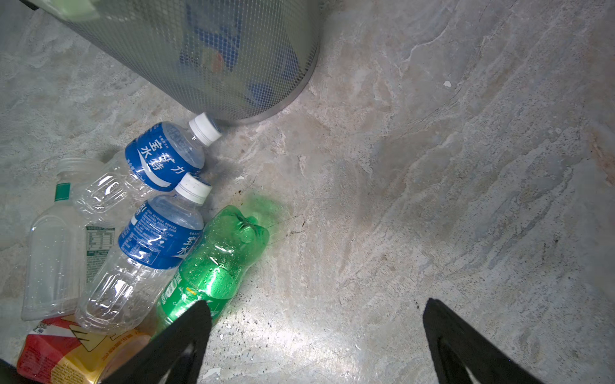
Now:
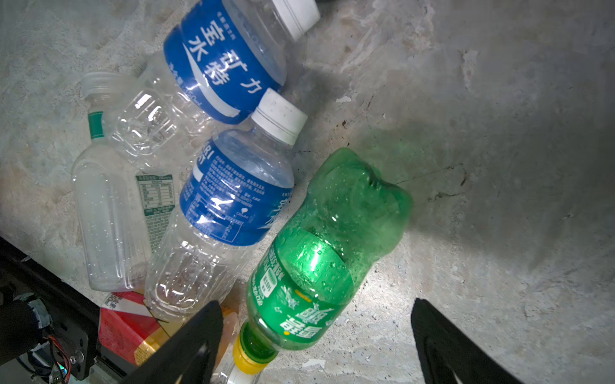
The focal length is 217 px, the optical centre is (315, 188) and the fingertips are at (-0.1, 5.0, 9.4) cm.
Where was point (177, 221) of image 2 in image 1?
[114, 253]
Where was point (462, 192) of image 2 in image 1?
[303, 230]
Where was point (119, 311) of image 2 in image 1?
[46, 335]
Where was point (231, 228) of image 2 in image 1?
[151, 254]
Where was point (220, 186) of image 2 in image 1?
[148, 227]
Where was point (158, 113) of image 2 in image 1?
[114, 186]
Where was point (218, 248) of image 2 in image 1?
[140, 269]
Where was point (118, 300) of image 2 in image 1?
[46, 326]
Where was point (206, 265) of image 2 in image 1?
[129, 283]
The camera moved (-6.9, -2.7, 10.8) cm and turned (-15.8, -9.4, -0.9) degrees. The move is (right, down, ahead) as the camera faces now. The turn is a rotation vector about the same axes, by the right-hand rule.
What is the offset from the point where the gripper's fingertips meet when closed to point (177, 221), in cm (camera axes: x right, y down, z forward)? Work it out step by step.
Match in image 1: (114, 253)
Lens distortion: small, but non-square pixels can throw off triangulation
Depth ≈ 13.6 cm
Right of the camera = (x − centre x) × depth / focal length = (177 − 315) × 13.6 / 217 = -8.6 cm
Down from the camera = (y − centre y) × depth / focal length = (221 − 188) × 13.6 / 217 = 2.1 cm
Offset = (right, down, depth) − fingertips = (-8.6, 2.1, 13.6) − (-0.1, 5.0, 9.4) = (-8.5, -2.9, 4.2) cm
Is that point where the fingertips would close? no
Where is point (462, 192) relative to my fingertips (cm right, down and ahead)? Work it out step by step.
Match in image 1: (303, 230)
Lens distortion: small
Without the rotation = (303, 230) rotated by (15.8, 9.4, 0.9) degrees = (339, 170)
Shift in x = 339 − 462 = -123 px
Pixels from centre = 339 − 315 = 24 px
Depth = (focal length × move right − pixels from centre × move ahead) / shift = (217 × (-6.9) − 24 × 10.8) / (-123) = (-1497.3 − 259.2) / (-123) = -1756.5 / (-123) = 14.3 cm
Right of the camera = (x − centre x) × depth / focal length = (462 − 315) × 14.3 / 217 = 9.7 cm
Down from the camera = (y − centre y) × depth / focal length = (192 − 188) × 14.3 / 217 = 0.3 cm
Offset = (right, down, depth) − fingertips = (9.7, 0.3, 14.3) − (-0.1, 5.0, 9.4) = (9.8, -4.7, 4.9) cm
Is that point where the fingertips would close? no
